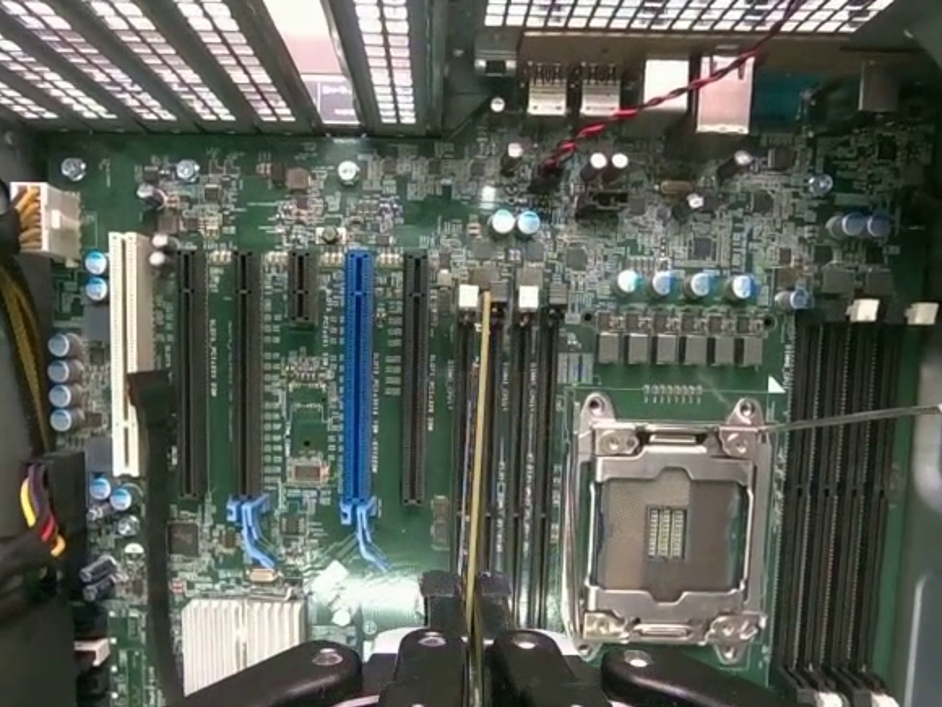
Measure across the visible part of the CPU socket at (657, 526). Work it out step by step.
Actual span ≈ 7.6 cm
Opposite edges: (566, 523), (765, 531)
Apparent span = √((765 − 566)² + (531 − 523)²) = 199 px
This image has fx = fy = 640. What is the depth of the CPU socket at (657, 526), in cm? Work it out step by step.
Distance = focal length × actual span / apparent span = 640 × 7.6 / 199 = 24.4 cm
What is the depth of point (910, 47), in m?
0.197
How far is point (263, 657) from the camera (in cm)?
23.8
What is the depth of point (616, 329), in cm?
23.5
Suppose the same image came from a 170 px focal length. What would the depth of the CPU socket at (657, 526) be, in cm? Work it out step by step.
Distance = focal length × actual span / apparent span = 170 × 7.6 / 199 = 6.5 cm
